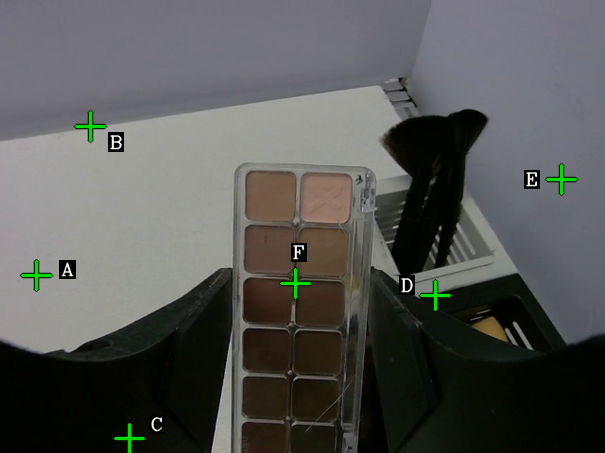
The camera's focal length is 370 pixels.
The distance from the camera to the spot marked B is 56 cm.
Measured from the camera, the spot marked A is 40 cm away.
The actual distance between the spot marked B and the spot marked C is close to 60 cm.
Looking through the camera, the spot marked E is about 38 cm away.
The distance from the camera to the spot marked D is 25 cm.
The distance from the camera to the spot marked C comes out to 7 cm.
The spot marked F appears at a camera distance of 13 cm.
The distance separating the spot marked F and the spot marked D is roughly 15 cm.
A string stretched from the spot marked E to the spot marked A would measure 56 cm.
